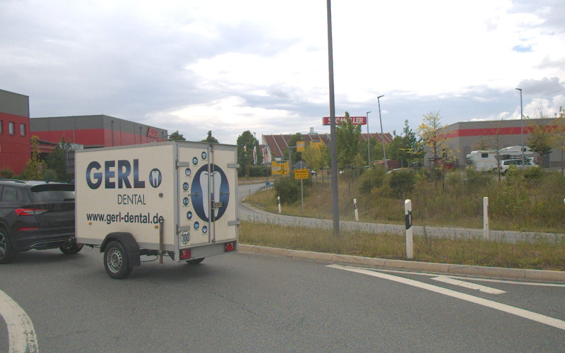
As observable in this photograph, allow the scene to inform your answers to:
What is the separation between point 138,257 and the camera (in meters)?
7.60

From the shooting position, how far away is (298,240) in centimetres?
1165

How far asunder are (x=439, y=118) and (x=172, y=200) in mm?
23357

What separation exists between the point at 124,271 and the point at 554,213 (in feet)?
57.6

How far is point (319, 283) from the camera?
721 cm

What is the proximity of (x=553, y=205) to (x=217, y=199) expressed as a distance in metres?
16.8

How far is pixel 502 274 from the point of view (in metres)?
7.47

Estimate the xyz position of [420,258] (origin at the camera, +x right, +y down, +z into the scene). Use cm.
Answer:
(237, 134, 853)

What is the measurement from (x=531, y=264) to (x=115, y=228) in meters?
6.70

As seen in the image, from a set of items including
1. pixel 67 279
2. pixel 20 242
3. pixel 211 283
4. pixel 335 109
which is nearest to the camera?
pixel 211 283

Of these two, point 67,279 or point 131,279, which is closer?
point 131,279

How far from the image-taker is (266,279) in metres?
7.67

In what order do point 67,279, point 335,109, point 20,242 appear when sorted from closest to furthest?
point 67,279
point 20,242
point 335,109

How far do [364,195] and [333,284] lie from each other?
2412cm

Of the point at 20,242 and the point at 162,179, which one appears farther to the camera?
the point at 20,242

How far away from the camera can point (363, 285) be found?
694 cm

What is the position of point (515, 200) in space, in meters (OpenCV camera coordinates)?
(10.26, 0.98, 21.76)

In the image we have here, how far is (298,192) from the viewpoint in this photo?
43.6 m

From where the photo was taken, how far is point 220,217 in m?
7.82

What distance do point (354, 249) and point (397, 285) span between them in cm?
258

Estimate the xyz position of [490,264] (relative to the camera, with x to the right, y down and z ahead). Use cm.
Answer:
(333, 134, 793)

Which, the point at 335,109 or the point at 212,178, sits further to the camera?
the point at 335,109

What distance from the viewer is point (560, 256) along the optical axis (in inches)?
320
